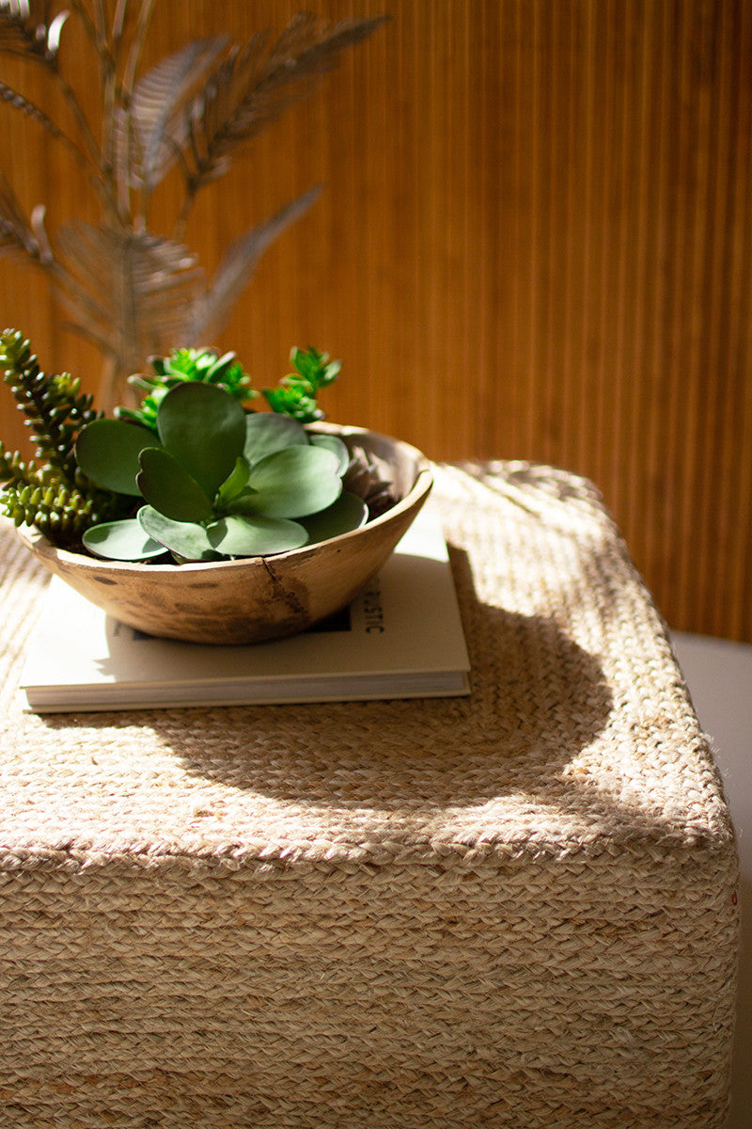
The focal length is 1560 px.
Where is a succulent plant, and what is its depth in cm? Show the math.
Location: (215, 480)
Edges: (80, 469), (365, 502)
Apparent size = √((365 − 80)² + (502 − 469)²) = 287 px
True size ≈ 16.1 cm
Depth = focal length × true size ÷ apparent size = 1560 × 16.1 ÷ 287 = 87.5 cm
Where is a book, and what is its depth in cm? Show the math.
Location: (274, 671)
Edges: (21, 681), (460, 623)
Apparent size = √((460 − 21)² + (681 − 623)²) = 443 px
True size ≈ 24.9 cm
Depth = focal length × true size ÷ apparent size = 1560 × 24.9 ÷ 443 = 87.7 cm
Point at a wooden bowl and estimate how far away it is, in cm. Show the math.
Location: (252, 580)
Edges: (106, 611), (420, 506)
Apparent size = √((420 − 106)² + (611 − 506)²) = 331 px
True size ≈ 17.8 cm
Depth = focal length × true size ÷ apparent size = 1560 × 17.8 ÷ 331 = 83.9 cm
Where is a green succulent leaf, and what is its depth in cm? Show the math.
Location: (203, 431)
Edges: (184, 383), (221, 484)
Apparent size = √((221 − 184)² + (484 − 383)²) = 108 px
True size ≈ 6.0 cm
Depth = focal length × true size ÷ apparent size = 1560 × 6.0 ÷ 108 = 86.7 cm
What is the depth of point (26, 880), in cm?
74.2
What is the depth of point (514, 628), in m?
0.95
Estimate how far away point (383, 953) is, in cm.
74.7
